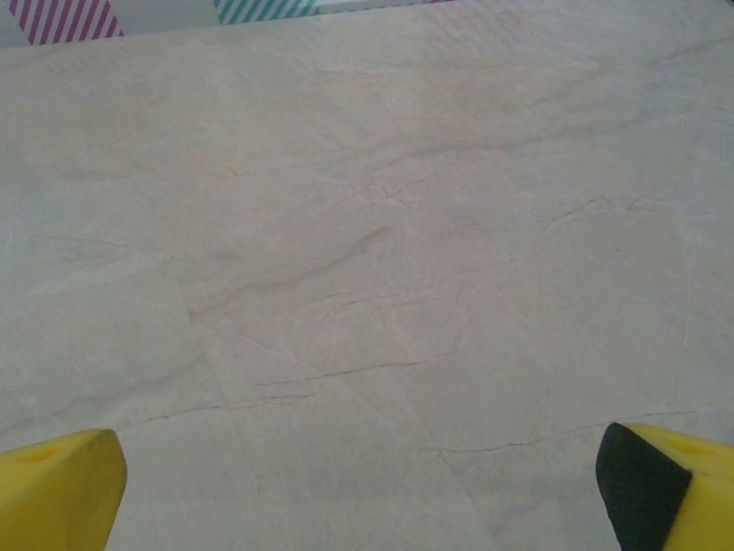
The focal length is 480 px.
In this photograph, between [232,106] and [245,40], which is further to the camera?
[245,40]

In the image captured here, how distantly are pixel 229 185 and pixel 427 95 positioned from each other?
0.434 ft

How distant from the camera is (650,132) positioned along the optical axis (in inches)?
9.86

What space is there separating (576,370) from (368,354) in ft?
0.245

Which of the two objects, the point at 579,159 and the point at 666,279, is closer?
the point at 666,279

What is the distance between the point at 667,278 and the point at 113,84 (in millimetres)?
362

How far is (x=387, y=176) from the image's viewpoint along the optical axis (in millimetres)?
245

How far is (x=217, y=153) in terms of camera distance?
0.270 m

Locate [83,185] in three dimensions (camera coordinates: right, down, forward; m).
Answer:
(-0.160, -0.051, 0.262)

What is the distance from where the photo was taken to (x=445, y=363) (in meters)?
0.176

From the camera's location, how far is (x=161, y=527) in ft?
0.483

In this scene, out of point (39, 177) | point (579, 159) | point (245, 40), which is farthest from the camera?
point (245, 40)

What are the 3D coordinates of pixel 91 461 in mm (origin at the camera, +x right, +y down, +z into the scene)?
(-49, 33, 83)

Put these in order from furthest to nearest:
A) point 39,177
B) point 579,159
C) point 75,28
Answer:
point 75,28, point 39,177, point 579,159

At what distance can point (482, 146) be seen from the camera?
25.5 centimetres

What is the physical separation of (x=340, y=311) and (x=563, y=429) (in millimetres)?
91

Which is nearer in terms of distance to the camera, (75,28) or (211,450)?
(211,450)

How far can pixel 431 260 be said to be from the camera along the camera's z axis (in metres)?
0.207

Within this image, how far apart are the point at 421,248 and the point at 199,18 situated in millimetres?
326

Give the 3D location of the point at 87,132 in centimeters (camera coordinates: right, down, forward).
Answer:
(-17.9, -9.1, 29.8)

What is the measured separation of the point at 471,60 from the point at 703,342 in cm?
22.3

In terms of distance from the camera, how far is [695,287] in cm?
18.8

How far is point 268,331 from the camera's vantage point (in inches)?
7.51
